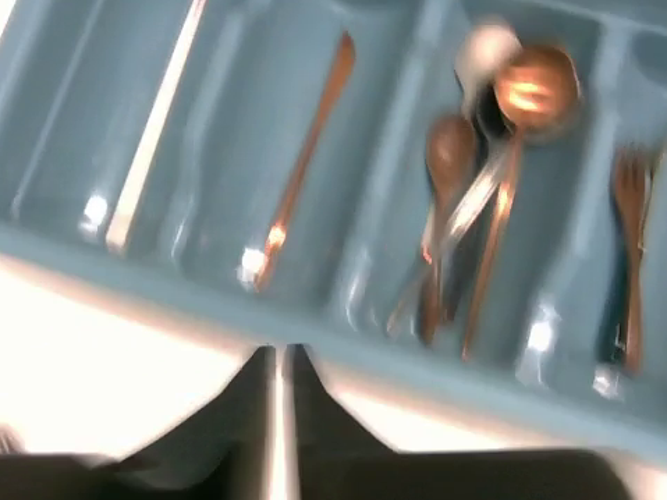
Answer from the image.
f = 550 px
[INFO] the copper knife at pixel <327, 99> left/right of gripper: right
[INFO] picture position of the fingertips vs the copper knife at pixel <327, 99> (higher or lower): lower
